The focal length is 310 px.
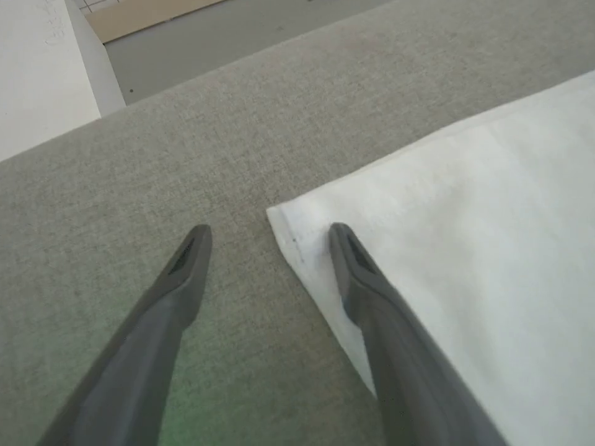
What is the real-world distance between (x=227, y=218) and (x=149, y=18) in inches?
24.44

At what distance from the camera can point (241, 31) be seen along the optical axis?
21.92 inches

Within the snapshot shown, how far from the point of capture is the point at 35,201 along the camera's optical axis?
10.4cm

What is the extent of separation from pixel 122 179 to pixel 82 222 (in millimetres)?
21

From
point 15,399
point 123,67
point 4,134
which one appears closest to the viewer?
point 15,399

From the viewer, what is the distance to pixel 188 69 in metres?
0.531

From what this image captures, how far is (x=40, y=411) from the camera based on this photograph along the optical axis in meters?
0.086

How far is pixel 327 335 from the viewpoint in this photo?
9.9cm

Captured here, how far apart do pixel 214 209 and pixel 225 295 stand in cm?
3.0

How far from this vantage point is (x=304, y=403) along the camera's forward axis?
92 mm

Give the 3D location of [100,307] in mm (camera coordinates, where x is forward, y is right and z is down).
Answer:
(95, -66, 29)

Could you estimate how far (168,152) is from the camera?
0.112 m

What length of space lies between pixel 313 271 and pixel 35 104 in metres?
0.439

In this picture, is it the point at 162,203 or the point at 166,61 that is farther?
the point at 166,61

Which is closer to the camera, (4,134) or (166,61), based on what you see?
(4,134)

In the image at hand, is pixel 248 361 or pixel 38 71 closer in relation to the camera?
pixel 248 361

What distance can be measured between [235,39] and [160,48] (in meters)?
0.142

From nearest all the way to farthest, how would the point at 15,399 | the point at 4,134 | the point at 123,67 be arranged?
1. the point at 15,399
2. the point at 4,134
3. the point at 123,67

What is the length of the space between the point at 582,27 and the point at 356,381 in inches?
7.39

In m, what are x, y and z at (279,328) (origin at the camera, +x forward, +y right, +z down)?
(0.098, -0.006, 0.033)

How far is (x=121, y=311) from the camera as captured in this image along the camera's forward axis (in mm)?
95

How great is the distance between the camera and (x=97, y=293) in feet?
0.317

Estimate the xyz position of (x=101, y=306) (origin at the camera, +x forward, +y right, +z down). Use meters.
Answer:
(0.095, -0.065, 0.028)
